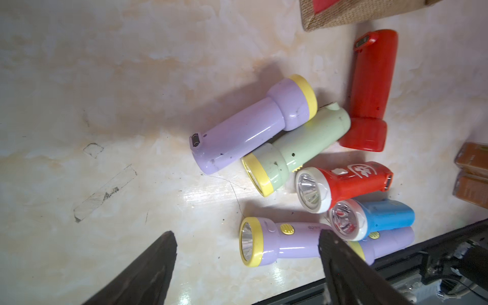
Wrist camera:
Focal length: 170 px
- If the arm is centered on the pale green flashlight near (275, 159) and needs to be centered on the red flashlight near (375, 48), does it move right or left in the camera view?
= right
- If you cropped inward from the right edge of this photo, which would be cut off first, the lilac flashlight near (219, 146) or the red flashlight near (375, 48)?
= the red flashlight
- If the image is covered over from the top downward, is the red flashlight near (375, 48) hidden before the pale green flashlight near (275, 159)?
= yes
